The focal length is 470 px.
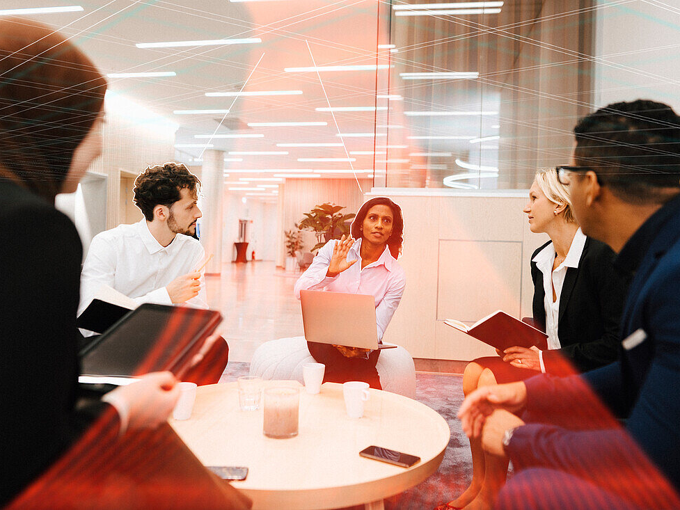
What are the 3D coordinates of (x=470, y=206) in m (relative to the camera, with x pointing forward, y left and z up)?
(3.18, -0.89, 0.33)

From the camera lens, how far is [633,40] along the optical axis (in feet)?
7.13

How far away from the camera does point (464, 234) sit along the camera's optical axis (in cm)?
318

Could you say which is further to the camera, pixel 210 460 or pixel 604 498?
pixel 210 460

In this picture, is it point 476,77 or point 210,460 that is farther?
point 476,77

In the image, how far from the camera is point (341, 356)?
6.77ft

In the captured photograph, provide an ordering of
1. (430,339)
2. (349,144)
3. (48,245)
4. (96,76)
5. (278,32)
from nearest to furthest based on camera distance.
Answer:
(48,245), (96,76), (430,339), (278,32), (349,144)

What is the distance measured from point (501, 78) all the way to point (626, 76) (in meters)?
1.35

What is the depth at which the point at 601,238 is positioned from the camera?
38.6 inches

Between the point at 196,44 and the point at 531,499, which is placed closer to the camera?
the point at 531,499

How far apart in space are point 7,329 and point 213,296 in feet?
21.3

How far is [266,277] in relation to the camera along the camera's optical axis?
10.4 meters

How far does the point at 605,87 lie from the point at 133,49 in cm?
371

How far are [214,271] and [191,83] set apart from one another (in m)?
6.34

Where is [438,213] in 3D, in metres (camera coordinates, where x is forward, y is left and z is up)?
(3.20, -0.67, 0.29)

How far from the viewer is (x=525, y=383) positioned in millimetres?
1112

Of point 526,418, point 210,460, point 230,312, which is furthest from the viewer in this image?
point 230,312

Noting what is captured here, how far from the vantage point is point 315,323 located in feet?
6.17

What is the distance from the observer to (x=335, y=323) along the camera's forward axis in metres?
1.79

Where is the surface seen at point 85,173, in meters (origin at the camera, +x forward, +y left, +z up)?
(0.71, 0.39, 0.12)

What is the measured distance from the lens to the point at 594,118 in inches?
39.1

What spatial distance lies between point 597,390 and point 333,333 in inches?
39.0

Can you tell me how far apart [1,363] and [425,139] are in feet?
11.1
